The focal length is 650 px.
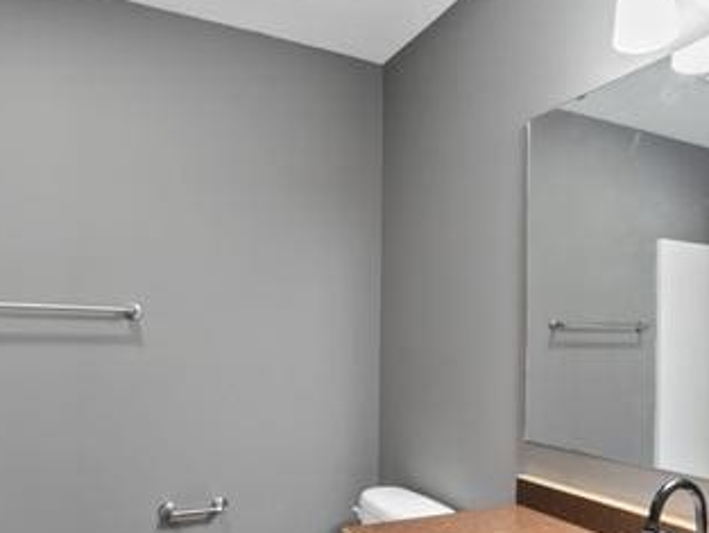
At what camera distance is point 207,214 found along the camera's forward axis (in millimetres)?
2498

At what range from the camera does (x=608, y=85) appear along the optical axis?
1.64 metres

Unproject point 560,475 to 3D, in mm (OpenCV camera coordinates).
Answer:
(569, 574, 1661)

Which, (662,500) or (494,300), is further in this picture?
(494,300)

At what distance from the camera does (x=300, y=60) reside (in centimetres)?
271

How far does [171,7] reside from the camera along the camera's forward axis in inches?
99.1

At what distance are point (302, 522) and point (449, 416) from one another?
0.80m

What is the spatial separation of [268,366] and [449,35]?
137 cm

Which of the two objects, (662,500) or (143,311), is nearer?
(662,500)

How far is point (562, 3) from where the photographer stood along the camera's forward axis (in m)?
1.83

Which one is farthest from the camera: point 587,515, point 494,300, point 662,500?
point 494,300

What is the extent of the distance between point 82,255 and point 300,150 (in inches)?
35.0

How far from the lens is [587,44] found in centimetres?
173

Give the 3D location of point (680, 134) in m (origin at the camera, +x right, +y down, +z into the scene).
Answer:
(0.76, -0.30, 1.48)

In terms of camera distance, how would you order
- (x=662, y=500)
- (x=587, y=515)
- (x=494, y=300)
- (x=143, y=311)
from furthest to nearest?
(x=143, y=311) → (x=494, y=300) → (x=587, y=515) → (x=662, y=500)

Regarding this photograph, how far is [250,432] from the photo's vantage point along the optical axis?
2462 mm

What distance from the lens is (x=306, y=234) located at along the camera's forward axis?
2.64 meters

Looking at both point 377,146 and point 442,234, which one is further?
point 377,146

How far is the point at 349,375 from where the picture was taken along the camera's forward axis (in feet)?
8.68

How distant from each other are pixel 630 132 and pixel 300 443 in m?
1.66

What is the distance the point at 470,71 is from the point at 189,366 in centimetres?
142

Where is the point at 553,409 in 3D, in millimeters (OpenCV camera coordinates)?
(560, 401, 1716)

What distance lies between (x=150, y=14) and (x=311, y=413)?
1.55m
